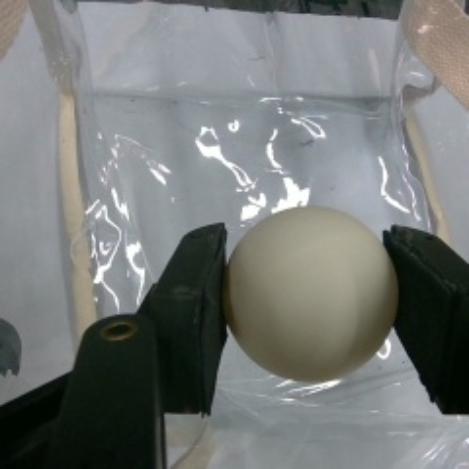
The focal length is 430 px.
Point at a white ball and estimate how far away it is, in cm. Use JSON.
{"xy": [311, 278], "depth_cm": 8.4}
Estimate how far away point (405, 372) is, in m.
0.28
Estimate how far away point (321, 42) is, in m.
0.33
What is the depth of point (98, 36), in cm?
27.6
